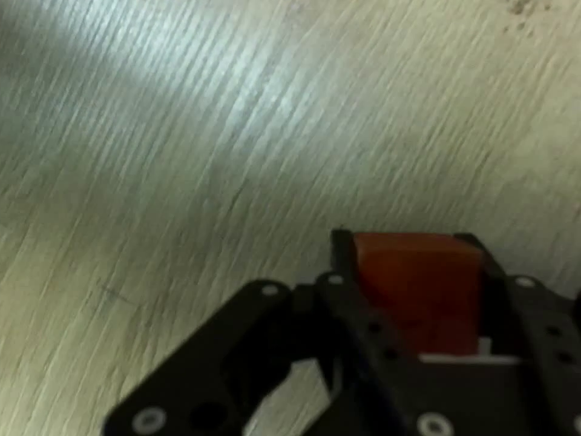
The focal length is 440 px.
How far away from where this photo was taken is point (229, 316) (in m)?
0.108

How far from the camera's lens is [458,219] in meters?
0.172

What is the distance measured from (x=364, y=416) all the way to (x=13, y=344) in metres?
0.182

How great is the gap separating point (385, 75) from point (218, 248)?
9.6 cm

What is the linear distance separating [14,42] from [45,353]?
131 mm

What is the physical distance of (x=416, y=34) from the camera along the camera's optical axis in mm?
168

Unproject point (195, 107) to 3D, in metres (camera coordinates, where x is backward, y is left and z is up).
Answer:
(-0.181, 0.038, 0.044)

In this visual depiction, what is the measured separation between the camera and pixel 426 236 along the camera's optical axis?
16.1 centimetres

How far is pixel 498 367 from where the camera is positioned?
9.3 cm

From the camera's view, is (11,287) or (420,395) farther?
(11,287)

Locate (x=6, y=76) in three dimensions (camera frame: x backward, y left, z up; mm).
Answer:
(-189, 116, 58)

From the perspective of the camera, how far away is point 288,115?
17.7cm

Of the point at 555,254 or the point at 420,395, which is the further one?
the point at 555,254

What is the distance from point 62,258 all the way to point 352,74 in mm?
143

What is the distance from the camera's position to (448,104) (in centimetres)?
16.9

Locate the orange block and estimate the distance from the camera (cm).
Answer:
(422,290), 13.6 cm

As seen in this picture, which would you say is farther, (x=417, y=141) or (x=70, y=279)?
(x=70, y=279)

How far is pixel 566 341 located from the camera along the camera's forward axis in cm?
9.0
